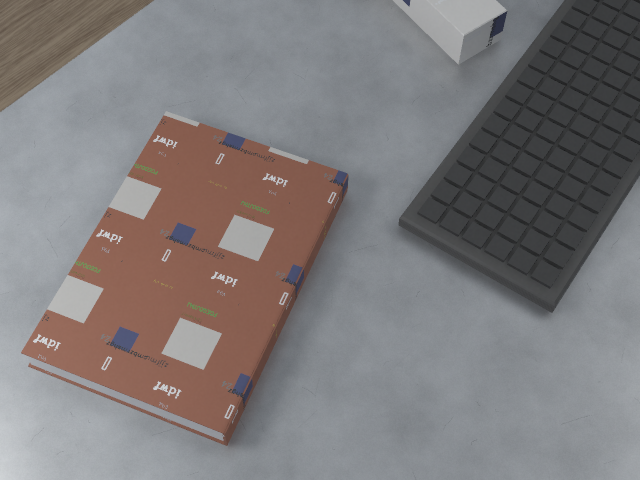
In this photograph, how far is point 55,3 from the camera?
6.138ft

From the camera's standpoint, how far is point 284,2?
36.66 inches

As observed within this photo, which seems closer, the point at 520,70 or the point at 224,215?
the point at 224,215

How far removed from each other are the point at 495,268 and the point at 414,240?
0.065 metres

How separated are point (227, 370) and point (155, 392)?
50mm

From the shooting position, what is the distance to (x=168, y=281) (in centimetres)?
76.5

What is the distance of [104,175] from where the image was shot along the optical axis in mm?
838

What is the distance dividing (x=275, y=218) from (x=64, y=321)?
166 mm

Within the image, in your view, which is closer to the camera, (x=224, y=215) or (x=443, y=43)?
(x=224, y=215)

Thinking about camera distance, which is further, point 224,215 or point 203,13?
point 203,13

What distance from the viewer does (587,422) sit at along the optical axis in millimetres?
740

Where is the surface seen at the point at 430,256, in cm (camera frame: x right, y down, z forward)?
(8.2, 1.2, 80.5)

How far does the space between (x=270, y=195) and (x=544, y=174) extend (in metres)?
0.208

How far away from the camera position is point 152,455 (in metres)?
0.724

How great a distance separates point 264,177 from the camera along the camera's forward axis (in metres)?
0.811

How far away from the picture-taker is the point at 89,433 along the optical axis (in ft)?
2.400

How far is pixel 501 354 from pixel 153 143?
30.3cm

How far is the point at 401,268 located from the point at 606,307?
0.492ft

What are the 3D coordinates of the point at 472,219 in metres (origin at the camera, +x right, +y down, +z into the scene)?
(0.113, -0.015, 0.806)

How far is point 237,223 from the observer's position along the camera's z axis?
79.1 centimetres

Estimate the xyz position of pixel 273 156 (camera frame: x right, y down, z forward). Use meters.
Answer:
(-0.035, -0.063, 0.821)
